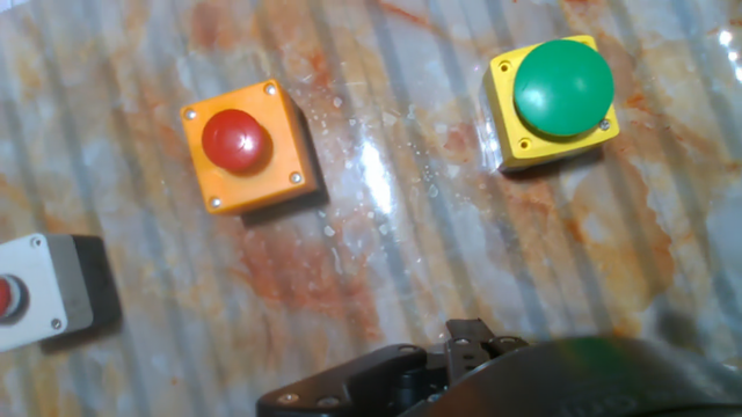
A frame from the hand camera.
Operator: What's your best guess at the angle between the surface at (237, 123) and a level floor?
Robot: approximately 9 degrees
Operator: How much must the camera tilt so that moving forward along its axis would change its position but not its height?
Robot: approximately 83 degrees
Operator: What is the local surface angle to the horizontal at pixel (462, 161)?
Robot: approximately 0 degrees
